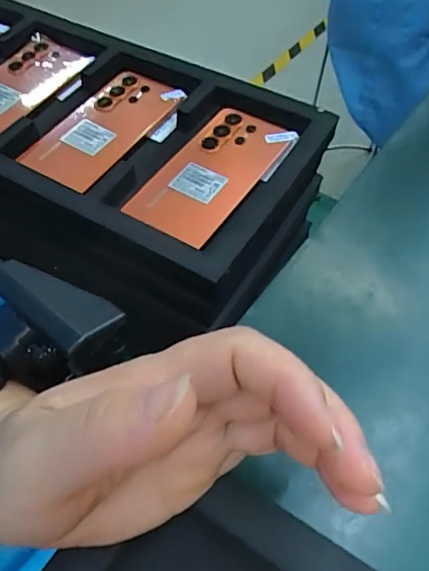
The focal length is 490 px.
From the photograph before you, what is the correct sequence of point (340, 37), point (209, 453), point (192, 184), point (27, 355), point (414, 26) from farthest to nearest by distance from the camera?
1. point (340, 37)
2. point (414, 26)
3. point (192, 184)
4. point (27, 355)
5. point (209, 453)

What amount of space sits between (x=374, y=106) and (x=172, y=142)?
24.93 inches

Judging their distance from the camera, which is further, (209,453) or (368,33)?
(368,33)

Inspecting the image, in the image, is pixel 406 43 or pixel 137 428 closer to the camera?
pixel 137 428

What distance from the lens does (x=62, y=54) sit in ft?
1.755

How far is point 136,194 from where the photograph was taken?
40.5cm

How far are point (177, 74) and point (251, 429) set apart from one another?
1.392ft

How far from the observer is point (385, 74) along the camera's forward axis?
2.918ft

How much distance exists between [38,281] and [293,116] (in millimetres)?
325

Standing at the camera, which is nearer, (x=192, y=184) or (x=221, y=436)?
(x=221, y=436)

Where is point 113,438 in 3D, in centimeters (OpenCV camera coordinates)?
(-2.4, 3.6, 11.3)

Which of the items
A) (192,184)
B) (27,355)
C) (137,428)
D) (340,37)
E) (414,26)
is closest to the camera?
(137,428)

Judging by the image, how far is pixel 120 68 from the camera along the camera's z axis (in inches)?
20.38

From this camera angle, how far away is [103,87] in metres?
0.507

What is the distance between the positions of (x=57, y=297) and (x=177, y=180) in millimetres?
238

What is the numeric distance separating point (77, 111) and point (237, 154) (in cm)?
16.4

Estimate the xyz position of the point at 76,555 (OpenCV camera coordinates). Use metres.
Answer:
(-0.054, 0.106, 0.184)

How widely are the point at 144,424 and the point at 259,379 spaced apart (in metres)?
0.040

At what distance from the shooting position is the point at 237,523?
0.615ft

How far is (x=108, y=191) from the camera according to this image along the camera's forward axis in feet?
1.314

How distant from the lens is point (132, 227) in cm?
38.1

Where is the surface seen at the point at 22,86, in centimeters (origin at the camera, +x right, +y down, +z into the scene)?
(-19.7, -20.5, 50.5)

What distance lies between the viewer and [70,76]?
1.711 feet
